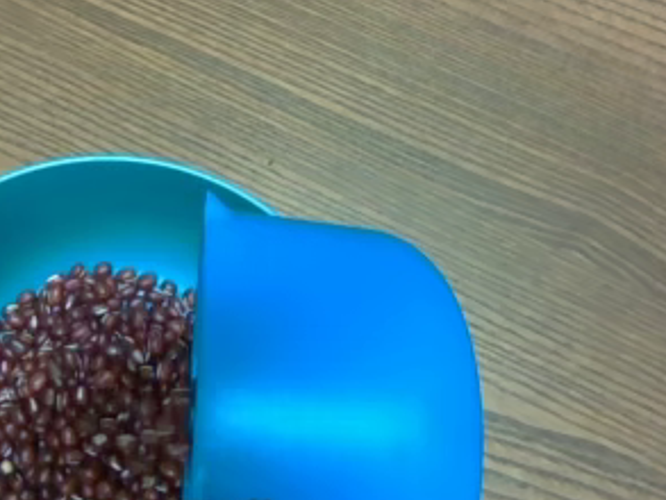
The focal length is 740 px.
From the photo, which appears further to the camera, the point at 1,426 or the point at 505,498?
the point at 505,498

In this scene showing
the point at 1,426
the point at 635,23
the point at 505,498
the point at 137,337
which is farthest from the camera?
the point at 635,23

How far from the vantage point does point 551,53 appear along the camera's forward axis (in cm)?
40.4

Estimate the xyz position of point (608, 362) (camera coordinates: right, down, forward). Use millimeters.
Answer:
(126, 53, 366)

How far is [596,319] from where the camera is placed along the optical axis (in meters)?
0.370

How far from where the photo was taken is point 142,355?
0.262 meters

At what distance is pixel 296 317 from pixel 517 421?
26.0 centimetres

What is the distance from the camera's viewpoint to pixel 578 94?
0.401m

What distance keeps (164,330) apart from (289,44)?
0.562ft

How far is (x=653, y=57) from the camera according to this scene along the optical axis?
16.41 inches

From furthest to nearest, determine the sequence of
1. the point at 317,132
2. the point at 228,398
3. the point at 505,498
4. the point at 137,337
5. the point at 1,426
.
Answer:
the point at 317,132 → the point at 505,498 → the point at 137,337 → the point at 1,426 → the point at 228,398

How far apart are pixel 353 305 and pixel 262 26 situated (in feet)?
0.928

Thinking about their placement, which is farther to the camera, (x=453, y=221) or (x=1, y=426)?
(x=453, y=221)

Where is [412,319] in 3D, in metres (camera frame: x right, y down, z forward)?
(0.012, 0.011, 0.118)

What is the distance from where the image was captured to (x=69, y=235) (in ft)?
0.852

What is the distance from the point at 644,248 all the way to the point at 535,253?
5.6 centimetres

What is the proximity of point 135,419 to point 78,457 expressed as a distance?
0.024 metres

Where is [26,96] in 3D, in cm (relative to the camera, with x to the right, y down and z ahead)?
(-14.4, -7.3, 33.1)

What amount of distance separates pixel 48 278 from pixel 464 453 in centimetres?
20.1

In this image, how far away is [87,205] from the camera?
0.246 metres

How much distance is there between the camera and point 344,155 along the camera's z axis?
362 millimetres

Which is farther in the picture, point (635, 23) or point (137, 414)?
point (635, 23)

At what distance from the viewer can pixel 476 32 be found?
1.301ft
